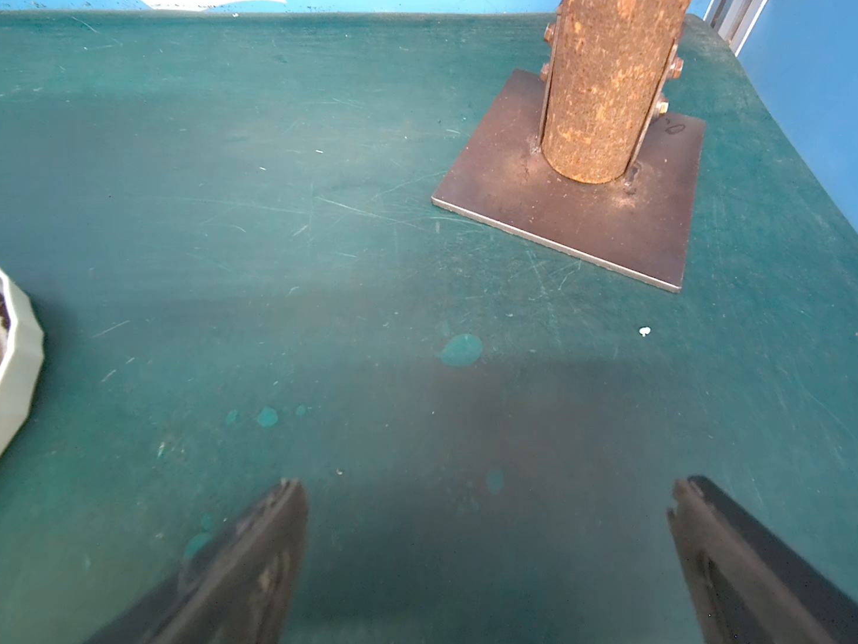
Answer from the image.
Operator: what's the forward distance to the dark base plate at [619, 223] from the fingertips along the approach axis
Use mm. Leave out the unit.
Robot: 169
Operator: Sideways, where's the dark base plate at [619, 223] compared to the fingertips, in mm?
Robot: 83 right
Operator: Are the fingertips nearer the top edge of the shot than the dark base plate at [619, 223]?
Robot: no
